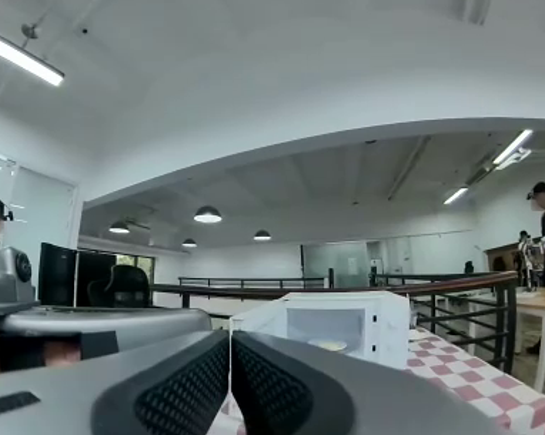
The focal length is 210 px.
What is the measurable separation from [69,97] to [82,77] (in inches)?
19.38

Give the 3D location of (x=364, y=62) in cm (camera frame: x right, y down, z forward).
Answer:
(89.2, -142.8, 175.2)

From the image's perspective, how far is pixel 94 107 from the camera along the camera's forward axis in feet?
8.452

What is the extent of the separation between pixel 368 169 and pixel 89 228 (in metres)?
7.189

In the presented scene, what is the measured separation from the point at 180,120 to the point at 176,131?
16.0cm

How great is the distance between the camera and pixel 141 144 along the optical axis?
95.59 inches

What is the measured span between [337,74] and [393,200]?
4.805 m

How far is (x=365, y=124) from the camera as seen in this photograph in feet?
5.228

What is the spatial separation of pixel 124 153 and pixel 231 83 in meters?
1.752

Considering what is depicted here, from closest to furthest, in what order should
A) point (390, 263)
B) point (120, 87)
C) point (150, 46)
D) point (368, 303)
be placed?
point (368, 303)
point (150, 46)
point (120, 87)
point (390, 263)

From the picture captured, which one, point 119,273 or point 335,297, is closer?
point 335,297

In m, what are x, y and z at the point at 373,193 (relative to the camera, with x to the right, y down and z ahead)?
(2.802, -0.683, 5.899)

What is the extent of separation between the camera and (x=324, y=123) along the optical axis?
1.701 metres

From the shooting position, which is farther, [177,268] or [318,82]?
[177,268]

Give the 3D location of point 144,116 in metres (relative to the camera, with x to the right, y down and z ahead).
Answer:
(-1.758, -1.484, 2.584)

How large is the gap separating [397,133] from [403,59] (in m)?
0.789

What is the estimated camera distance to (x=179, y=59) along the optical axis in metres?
2.351

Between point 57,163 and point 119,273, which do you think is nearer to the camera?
point 119,273

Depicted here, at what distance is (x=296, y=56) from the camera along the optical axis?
6.545 feet

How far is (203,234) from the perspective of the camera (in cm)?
625.7

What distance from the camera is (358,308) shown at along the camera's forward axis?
2.356ft

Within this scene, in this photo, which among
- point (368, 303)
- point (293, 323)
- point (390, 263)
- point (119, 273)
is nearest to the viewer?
point (368, 303)

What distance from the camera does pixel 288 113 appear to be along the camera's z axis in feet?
6.015
